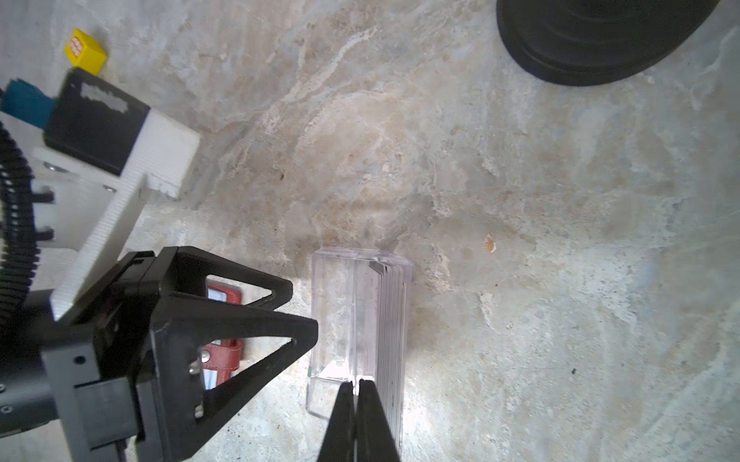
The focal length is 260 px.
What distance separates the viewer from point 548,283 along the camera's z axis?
17.4 centimetres

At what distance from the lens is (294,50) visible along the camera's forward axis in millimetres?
229

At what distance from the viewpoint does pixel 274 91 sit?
0.236 metres

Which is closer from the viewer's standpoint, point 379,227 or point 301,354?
point 301,354

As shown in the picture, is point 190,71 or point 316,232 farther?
point 190,71

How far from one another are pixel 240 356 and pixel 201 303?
6.21 inches

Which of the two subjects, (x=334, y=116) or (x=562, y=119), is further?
(x=334, y=116)

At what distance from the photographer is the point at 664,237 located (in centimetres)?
15.7

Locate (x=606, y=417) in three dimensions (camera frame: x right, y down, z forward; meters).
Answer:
(0.161, 0.101, 0.166)

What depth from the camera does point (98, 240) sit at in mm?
110

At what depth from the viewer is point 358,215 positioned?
0.700ft

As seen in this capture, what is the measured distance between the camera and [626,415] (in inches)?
6.41

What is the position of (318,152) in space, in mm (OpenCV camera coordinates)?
(-33, -78, 223)

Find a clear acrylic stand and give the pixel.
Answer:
(340,312)

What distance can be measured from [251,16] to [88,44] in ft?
0.659

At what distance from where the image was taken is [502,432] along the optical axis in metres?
0.184

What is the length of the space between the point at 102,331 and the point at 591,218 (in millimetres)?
264

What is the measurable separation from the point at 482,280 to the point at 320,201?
0.140 m

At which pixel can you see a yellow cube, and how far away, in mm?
[85,49], 283 mm
